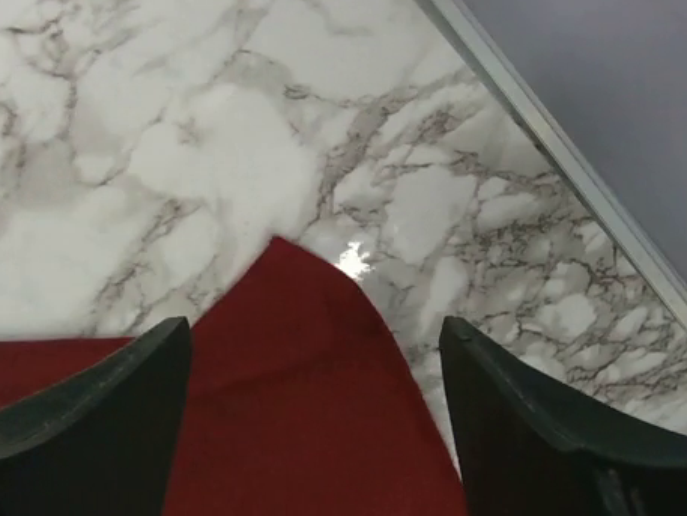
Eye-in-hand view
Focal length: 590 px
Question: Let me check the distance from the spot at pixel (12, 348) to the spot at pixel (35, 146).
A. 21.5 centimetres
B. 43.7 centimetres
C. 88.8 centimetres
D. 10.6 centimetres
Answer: D

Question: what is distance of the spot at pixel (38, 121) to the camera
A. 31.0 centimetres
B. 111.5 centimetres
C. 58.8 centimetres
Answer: A

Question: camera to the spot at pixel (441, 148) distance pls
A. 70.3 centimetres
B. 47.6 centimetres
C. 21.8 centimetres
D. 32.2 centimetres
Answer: D

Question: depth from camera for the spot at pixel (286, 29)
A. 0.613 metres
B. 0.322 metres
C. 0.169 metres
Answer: B

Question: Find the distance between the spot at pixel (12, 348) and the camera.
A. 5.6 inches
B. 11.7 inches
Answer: B

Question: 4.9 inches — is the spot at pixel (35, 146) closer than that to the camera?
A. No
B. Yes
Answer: A

